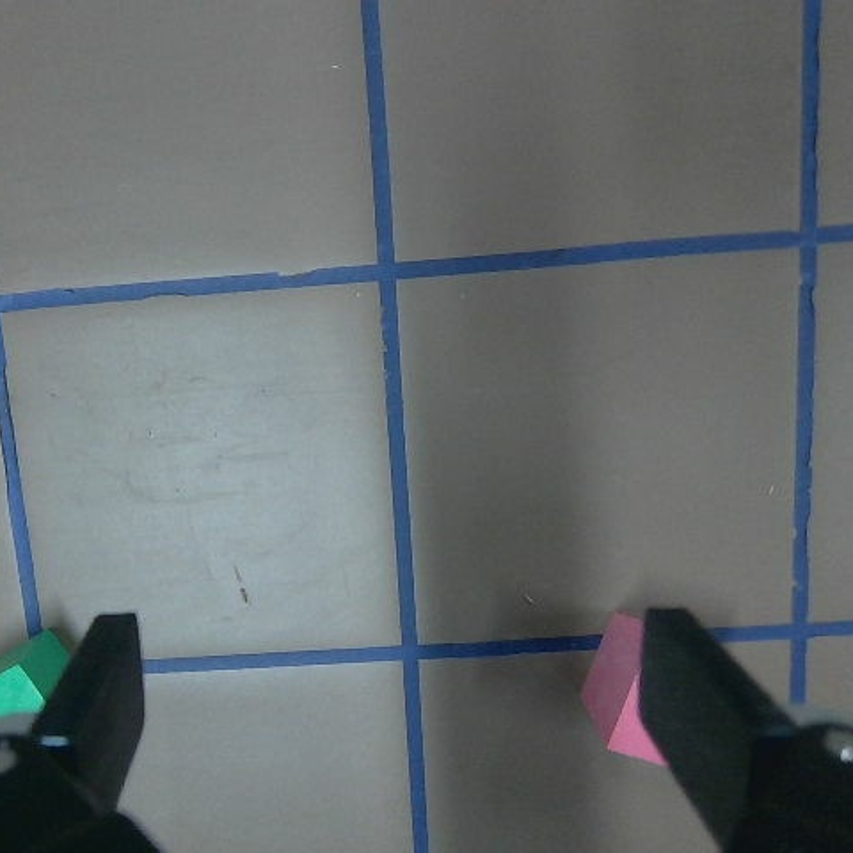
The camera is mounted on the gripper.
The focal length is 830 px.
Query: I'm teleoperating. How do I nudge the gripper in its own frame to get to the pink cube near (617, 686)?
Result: right: 14.9 centimeters, down: 17.9 centimeters, forward: 29.7 centimeters
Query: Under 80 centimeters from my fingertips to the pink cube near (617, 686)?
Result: yes
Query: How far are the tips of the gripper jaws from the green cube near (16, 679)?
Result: roughly 41.3 centimeters
